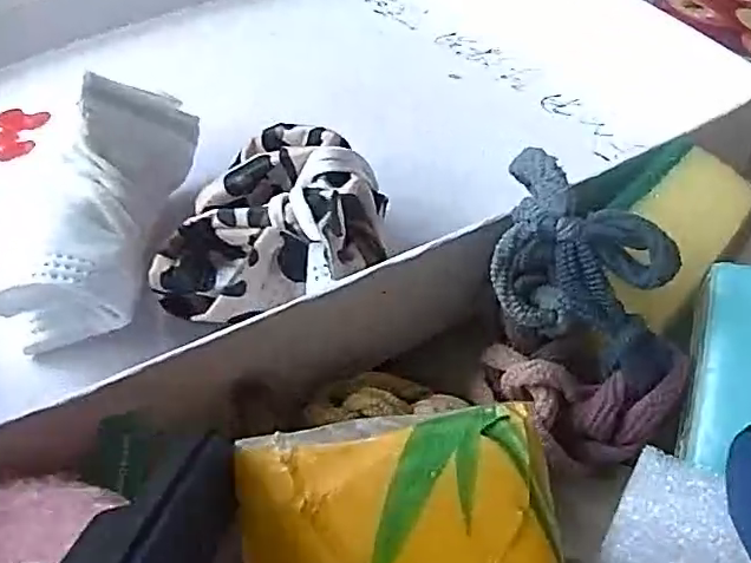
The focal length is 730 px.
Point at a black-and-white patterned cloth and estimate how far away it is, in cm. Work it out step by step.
Location: (276, 230)
Edge pixels: (148, 269), (374, 174)
Size in the image = √((374 - 148)² + (269 - 174)²) = 245 px
True size ≈ 6.2 cm
Distance from the camera = focal length · true size / size in the image = 730 · 6.2 / 245 = 18.5 cm
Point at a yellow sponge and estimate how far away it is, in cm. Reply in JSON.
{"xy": [696, 207], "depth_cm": 17.8}
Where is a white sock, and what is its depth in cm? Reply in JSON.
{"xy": [87, 218], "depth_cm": 16.9}
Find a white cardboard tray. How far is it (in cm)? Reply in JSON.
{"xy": [252, 359], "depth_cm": 14.6}
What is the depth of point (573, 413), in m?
0.157
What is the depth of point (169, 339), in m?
0.180
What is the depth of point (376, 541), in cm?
10.3
